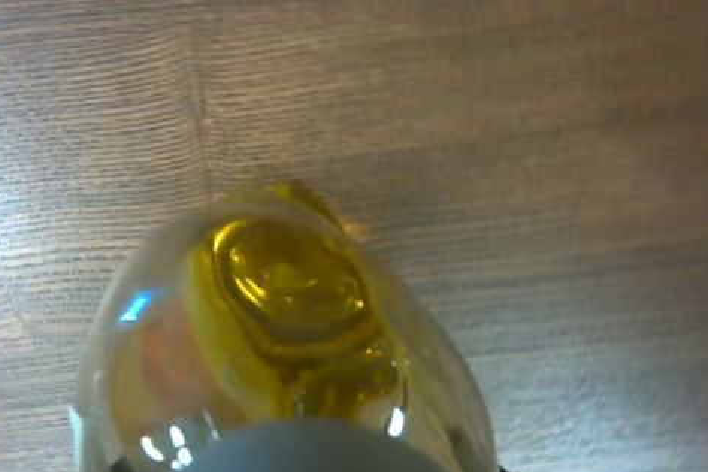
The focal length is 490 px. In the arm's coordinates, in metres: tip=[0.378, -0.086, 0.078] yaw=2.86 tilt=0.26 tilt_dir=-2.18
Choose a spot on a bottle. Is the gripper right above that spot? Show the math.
Bottle: pixel (312, 335)
Where the gripper would land: (294, 323)
Gap right in the picture ≈ 0.006 m
Gap up in the picture ≈ -0.004 m
Picture right, in the arm's axes = (cos(yaw), sin(yaw)) = (cos(2.86), sin(2.86)) = (-0.961, 0.278)
Picture up, in the arm's axes = (-sin(yaw), cos(yaw)) = (-0.278, -0.961)
Move = gap right × picture right + gap up × picture up = 0.006 × (-0.961, 0.278) + (-0.004) × (-0.278, -0.961) = (-0.005, 0.006) m
Goal = tip + move = (0.378, -0.086) + (-0.005, 0.006) = (0.373, -0.080) m
Length of the move = √((-0.005)² + 0.006²) = 0.008 m
Lined up (within 0.02 m)? 0.008 < 0.02, so yes
